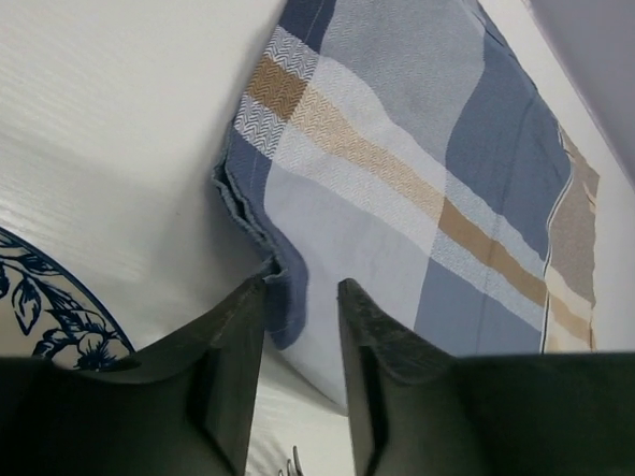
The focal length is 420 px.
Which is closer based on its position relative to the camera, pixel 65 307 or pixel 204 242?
pixel 65 307

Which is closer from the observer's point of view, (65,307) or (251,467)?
(65,307)

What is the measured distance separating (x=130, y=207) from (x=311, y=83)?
0.135 metres

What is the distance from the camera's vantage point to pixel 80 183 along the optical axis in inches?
6.53

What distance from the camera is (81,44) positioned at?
17.2 centimetres

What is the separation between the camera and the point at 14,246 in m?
0.138

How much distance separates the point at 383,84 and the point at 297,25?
78 mm

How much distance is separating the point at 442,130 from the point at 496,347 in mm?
190

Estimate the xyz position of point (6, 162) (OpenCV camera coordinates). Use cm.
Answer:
(-11.3, -2.7, 15.1)

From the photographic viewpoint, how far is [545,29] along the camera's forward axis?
0.560 metres

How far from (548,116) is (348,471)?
1.525 ft

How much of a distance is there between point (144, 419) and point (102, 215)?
0.457ft

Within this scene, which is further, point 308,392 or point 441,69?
point 441,69

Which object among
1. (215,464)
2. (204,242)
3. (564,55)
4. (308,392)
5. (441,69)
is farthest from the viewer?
(564,55)

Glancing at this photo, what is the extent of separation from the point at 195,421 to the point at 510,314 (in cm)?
37.6

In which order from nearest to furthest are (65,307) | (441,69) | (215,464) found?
(215,464) → (65,307) → (441,69)

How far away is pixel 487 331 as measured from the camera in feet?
1.158

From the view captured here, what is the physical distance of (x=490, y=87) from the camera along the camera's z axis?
1.330 feet

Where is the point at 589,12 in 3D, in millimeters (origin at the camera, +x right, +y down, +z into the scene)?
(349, -290, 535)

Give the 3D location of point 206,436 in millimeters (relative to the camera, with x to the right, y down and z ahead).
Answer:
(-19, 35, 73)

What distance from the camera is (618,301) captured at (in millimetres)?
628

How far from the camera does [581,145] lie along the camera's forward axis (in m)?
0.595

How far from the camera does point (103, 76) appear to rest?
0.176 metres
